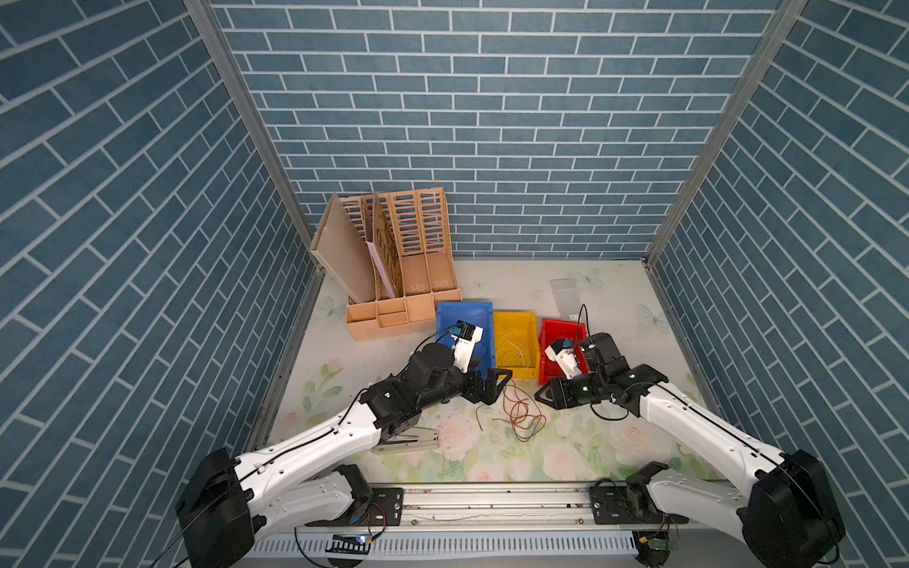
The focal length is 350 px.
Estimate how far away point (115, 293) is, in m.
0.55
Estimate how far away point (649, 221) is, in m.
1.16
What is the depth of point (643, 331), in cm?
105.8
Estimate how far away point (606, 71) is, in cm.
81.2
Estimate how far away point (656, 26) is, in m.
0.74
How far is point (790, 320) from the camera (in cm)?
72.7
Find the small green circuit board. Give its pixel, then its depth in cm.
(661, 544), 71.7 cm
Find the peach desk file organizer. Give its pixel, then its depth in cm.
(416, 225), 111.6 cm
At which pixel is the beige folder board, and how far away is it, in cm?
(338, 240), 99.0 cm
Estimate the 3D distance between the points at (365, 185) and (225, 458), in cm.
81.1
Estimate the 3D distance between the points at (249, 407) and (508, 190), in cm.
92.2
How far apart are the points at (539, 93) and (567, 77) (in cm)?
7.2
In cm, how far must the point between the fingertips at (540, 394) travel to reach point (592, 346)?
21.2
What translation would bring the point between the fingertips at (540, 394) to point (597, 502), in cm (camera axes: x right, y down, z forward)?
10.9, 21.3, -6.5
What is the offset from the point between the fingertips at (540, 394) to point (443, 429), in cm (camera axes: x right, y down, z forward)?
-23.2, 9.8, 4.3
